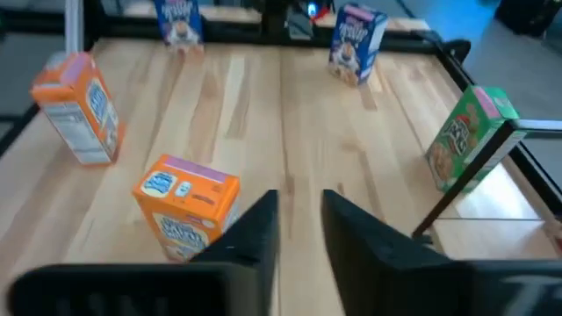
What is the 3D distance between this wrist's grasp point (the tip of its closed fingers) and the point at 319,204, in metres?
0.26

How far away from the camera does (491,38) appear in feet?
9.05

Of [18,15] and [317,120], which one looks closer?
[317,120]

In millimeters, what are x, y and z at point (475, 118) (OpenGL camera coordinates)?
(224, 43, -322)

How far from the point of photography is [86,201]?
0.34 meters

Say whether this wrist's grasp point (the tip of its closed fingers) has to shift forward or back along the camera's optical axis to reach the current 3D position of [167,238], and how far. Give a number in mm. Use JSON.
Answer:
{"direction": "forward", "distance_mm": 144}

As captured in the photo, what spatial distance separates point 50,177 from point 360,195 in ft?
1.28

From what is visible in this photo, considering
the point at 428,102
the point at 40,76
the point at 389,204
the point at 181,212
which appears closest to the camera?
the point at 181,212

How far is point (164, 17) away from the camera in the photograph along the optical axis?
502mm

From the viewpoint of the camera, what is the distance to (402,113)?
489 mm

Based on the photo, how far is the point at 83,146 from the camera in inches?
13.43

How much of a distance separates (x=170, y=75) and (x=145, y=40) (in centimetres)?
14.9

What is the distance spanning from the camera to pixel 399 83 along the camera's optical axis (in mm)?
549

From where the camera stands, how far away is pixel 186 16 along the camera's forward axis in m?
0.51

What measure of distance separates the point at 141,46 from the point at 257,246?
2.060 feet

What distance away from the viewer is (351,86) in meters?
0.53

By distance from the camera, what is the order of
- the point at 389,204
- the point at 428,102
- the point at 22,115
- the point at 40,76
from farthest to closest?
the point at 428,102 > the point at 22,115 > the point at 389,204 > the point at 40,76

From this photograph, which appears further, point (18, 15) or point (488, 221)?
point (18, 15)

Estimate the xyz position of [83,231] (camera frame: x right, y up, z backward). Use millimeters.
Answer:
(-213, -82, -313)

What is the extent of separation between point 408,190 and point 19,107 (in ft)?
1.93

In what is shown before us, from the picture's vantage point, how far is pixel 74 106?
0.30 metres

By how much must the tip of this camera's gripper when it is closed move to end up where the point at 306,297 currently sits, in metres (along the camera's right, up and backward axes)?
(0.019, -0.121, -0.175)

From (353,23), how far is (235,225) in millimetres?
477

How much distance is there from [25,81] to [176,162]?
0.45 meters

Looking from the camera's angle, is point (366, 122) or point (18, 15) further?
point (18, 15)

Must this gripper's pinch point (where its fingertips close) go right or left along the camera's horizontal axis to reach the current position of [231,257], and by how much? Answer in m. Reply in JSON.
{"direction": "left", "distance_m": 0.020}

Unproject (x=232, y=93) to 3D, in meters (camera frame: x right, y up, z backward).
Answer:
(-0.078, 0.109, -0.494)
